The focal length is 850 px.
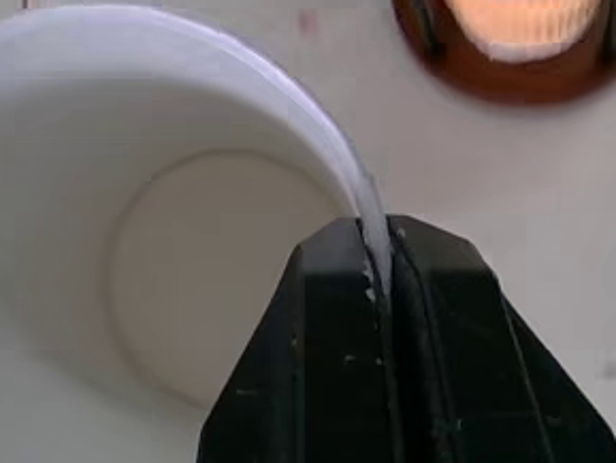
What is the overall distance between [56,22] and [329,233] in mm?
41

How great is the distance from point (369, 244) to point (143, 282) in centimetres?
8.4

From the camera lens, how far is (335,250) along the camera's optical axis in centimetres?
8.2

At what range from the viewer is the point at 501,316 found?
2.86 inches

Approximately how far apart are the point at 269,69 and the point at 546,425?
47mm

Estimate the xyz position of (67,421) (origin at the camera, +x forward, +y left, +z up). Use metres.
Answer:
(0.137, 0.039, -0.031)

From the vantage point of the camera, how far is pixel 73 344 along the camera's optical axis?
0.151 metres

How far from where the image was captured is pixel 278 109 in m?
0.097

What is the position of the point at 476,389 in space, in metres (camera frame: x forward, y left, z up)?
(0.066, -0.013, -0.012)

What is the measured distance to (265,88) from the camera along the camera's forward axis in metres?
0.093

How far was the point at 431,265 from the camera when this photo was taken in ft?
0.256

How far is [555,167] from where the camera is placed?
0.301 metres

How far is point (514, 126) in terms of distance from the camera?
0.306 meters

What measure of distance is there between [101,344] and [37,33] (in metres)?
0.074

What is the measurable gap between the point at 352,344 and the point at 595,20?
25.5 cm

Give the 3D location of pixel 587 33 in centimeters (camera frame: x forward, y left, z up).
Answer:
(29.3, -9.8, 7.0)

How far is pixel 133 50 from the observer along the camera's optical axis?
0.102 metres
